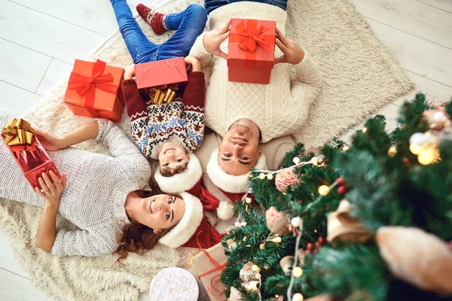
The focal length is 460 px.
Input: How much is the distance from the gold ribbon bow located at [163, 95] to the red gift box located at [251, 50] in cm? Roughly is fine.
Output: 44
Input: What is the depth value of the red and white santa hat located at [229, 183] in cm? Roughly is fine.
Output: 178
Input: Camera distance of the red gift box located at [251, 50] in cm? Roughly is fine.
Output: 169
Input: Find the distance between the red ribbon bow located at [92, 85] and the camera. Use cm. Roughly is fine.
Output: 187
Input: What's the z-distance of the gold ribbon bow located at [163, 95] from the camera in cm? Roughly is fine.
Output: 190
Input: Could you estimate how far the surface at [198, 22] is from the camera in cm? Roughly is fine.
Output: 209
